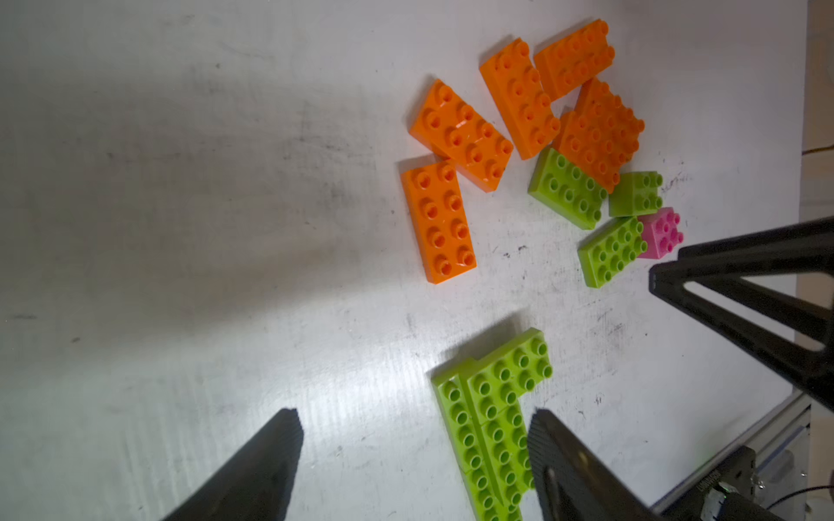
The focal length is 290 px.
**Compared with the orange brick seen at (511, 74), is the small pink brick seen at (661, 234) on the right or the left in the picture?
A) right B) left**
A

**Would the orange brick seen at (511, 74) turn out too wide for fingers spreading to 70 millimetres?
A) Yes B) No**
B

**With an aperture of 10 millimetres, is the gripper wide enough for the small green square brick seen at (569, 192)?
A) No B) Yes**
A

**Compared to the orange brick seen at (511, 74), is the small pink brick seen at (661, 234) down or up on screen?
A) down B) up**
A

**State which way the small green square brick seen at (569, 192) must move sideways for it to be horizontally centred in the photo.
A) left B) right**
A

